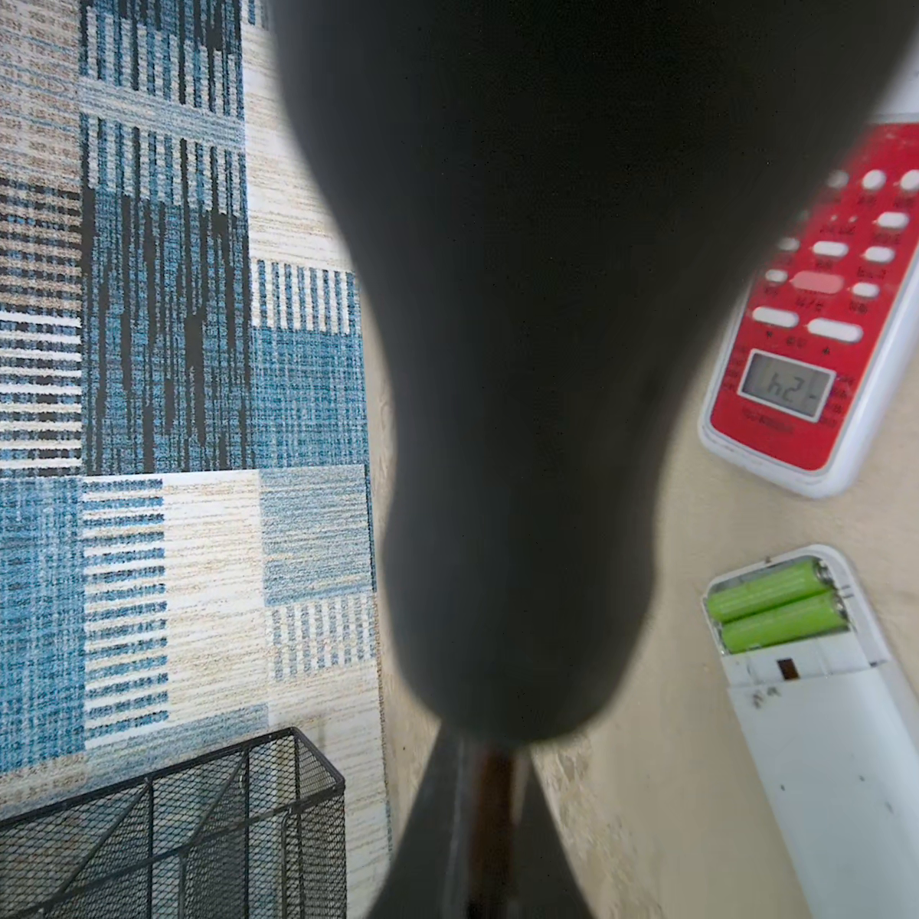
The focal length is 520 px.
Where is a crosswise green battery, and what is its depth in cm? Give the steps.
Pixel: (796, 582)
Endpoints: (708, 610), (821, 573)
Apparent span = sqrt((821 - 708)^2 + (610 - 573)^2) = 119 px
Actual span: about 4.3 cm
Distance = focal length * actual span / apparent span = 520 * 4.3 / 119 = 18.8 cm
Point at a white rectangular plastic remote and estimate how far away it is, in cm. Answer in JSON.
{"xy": [832, 311], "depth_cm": 15.7}
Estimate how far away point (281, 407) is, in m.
0.544
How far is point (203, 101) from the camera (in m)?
0.542
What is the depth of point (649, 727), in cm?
23.9
